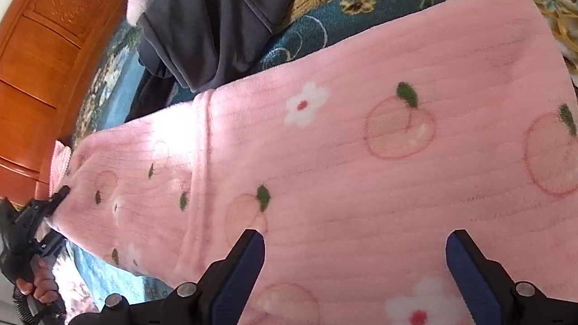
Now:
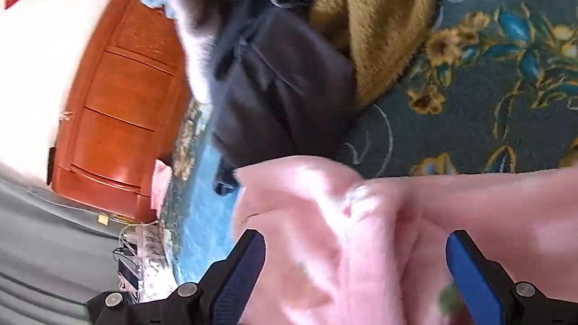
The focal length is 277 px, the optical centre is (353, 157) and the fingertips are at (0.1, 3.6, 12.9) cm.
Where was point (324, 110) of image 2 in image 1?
[258, 15]
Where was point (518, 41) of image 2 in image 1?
out of view
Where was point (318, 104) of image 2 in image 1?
[254, 7]
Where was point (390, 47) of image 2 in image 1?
out of view
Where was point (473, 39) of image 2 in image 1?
out of view
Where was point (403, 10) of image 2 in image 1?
out of view
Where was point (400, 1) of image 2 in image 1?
out of view
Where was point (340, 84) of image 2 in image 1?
out of view
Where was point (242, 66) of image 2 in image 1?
out of view
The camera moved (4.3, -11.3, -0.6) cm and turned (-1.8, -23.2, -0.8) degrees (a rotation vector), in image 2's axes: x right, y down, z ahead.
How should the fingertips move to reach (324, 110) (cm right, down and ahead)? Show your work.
In image 1: (258, 15)
Lens distortion: too large to triangulate
Depth ≈ 25.8 cm
Right of the camera ≈ -2.8 cm
Down from the camera ≈ -4.5 cm
From the fingertips = (right, down, depth) - fingertips = (-2.8, -4.5, 25.8) - (0.1, 3.6, 12.9) = (-2.9, -8.1, 12.9) cm
Between the fingers? no
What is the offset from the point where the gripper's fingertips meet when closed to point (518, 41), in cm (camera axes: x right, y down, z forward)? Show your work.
In image 1: out of view, so can't triangulate
Depth ≈ 17.9 cm
Right of the camera ≈ 13.2 cm
Down from the camera ≈ -9.4 cm
From the fingertips = (right, down, depth) - fingertips = (13.2, -9.4, 17.9) - (0.1, 3.6, 12.9) = (13.1, -13.0, 5.0) cm
Between the fingers? no
